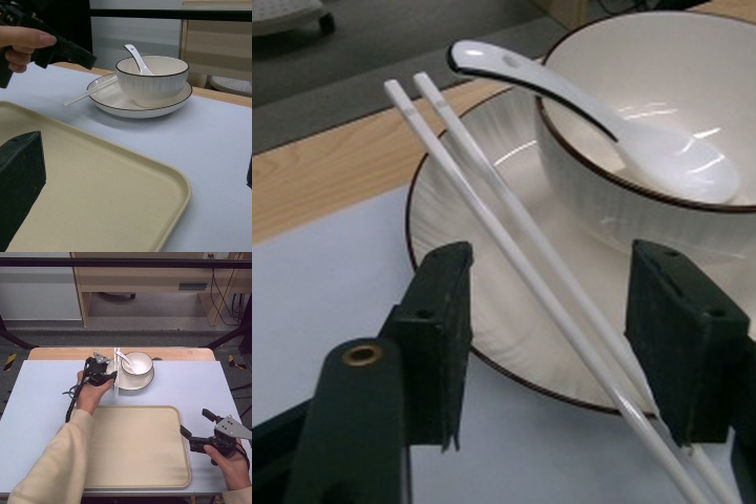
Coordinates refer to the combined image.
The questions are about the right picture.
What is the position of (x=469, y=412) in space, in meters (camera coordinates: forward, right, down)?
(0.168, -0.013, 0.060)

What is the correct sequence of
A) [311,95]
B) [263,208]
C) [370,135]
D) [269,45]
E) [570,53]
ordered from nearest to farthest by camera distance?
1. [570,53]
2. [263,208]
3. [370,135]
4. [311,95]
5. [269,45]

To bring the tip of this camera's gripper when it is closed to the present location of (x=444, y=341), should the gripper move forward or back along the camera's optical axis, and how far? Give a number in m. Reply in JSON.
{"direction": "back", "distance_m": 0.039}

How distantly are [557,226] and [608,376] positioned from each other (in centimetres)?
8.2

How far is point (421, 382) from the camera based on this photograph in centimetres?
7.6

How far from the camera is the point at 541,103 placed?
155mm

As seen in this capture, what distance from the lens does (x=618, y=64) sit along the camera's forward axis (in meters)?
0.190

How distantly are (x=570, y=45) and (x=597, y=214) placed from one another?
7.6 centimetres

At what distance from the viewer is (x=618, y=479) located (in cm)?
15.3

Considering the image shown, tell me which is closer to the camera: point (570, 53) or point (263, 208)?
point (570, 53)

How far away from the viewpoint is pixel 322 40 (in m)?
1.501

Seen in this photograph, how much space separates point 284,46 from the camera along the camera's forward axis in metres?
1.488

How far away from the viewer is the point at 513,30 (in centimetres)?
148.6

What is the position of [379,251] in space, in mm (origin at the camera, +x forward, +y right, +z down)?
(215, -59, 0)

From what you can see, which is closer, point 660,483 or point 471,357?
point 660,483

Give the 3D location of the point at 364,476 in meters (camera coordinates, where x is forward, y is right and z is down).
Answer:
(0.049, -0.015, 0.024)

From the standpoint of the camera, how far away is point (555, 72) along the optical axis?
0.162 metres

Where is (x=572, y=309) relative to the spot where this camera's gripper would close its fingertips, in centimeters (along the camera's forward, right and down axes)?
(6.9, 1.8, 1.6)

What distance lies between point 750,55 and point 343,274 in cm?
19.8

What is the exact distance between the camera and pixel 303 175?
27.7 cm

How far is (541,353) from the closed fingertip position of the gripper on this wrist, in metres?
0.058

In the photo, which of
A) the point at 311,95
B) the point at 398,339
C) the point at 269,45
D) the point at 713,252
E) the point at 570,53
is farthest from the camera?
the point at 269,45

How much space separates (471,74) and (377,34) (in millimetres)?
1576

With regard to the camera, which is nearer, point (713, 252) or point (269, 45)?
point (713, 252)

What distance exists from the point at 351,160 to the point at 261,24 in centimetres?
141.4

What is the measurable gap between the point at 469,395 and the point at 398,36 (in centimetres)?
156.3

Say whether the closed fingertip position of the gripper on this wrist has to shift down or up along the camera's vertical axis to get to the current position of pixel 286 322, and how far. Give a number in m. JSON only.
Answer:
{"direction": "down", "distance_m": 0.023}
